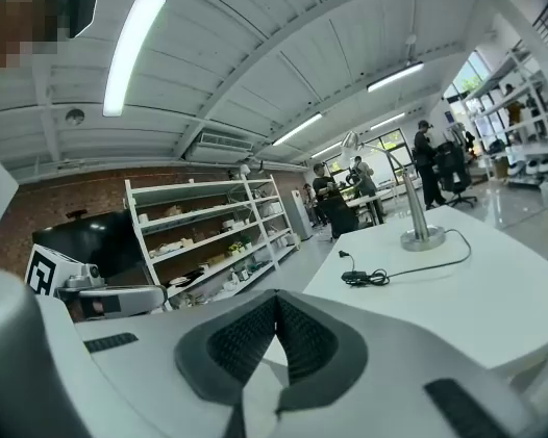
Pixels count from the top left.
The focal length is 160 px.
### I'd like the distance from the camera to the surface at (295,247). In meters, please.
4.0

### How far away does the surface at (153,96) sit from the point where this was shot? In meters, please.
1.4

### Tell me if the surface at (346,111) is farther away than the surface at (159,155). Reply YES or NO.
YES

